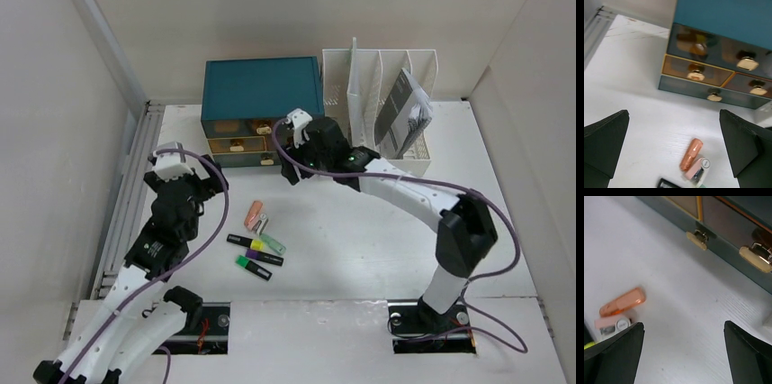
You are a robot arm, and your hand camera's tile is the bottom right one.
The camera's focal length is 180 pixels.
What's the approach-axis offset to the capsule @ <623, 302> from the fingertips?
A. 7 centimetres B. 11 centimetres
B. 11 centimetres
Should the TCP slide left or right to align with the capsule @ <623, 302>?
A. right B. left
B. left
